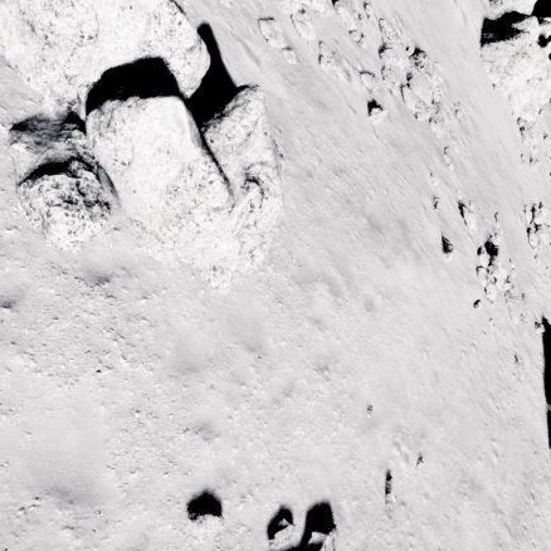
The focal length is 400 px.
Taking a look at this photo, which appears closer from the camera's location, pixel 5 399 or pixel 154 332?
pixel 5 399

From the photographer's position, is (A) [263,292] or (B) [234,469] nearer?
(B) [234,469]

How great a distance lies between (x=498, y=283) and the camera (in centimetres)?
1978

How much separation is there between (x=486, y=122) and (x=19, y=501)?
2663 cm

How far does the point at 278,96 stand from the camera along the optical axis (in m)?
11.7

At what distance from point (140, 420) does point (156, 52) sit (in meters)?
6.21

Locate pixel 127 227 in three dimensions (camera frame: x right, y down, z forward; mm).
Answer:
(-2707, -869, 7100)

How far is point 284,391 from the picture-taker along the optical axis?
883 centimetres

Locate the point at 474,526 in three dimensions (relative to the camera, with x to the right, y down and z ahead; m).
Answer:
(6.26, 8.01, 13.29)

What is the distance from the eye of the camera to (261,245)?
330 inches

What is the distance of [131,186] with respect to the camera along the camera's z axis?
6.61m

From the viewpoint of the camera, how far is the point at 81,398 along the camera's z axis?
572cm

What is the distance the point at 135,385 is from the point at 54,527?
218 cm

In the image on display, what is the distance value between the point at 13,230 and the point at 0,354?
1852 mm

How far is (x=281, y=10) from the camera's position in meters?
12.9

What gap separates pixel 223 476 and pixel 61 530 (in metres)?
2.86

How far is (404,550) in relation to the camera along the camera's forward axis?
34.2 feet

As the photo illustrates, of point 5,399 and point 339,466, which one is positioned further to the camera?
point 339,466

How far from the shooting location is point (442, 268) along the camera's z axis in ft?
53.3

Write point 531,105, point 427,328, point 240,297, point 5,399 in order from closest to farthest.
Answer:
1. point 5,399
2. point 240,297
3. point 427,328
4. point 531,105

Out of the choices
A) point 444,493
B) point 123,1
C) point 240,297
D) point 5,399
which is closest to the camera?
point 5,399

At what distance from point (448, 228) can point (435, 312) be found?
169 inches

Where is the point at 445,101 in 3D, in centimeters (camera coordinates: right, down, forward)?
(797, -824, 2043)
